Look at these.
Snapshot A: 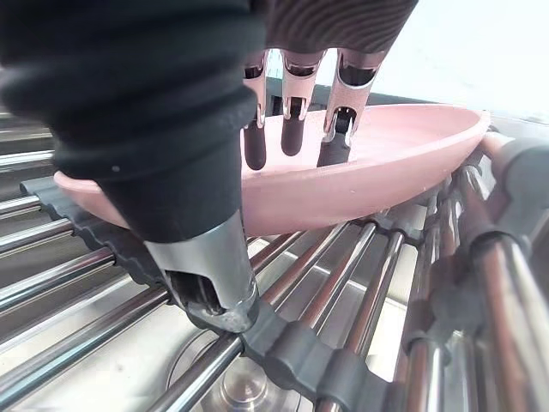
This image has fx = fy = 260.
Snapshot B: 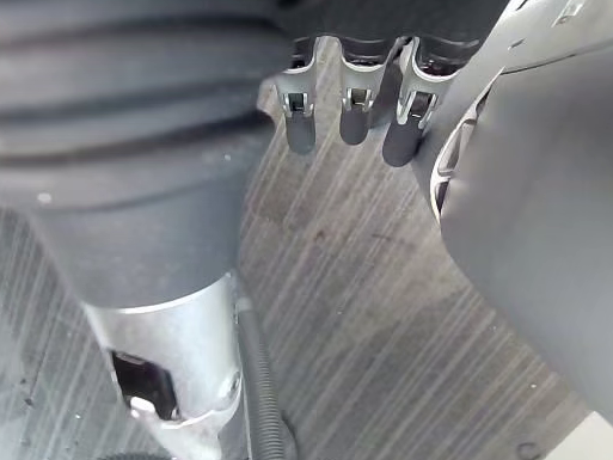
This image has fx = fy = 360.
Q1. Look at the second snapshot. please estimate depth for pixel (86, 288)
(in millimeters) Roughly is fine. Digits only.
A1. 52

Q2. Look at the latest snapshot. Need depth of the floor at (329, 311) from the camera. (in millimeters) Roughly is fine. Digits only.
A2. 686

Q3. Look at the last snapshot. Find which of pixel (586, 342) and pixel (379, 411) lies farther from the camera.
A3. pixel (379, 411)

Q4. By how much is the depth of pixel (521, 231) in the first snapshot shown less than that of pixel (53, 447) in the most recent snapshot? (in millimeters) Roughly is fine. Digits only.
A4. 839

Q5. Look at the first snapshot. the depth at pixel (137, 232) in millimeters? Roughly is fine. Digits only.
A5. 61

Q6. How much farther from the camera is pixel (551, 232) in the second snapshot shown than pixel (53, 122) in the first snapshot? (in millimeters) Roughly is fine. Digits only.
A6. 47

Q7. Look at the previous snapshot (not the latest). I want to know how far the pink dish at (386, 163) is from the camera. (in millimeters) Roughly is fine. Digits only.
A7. 83

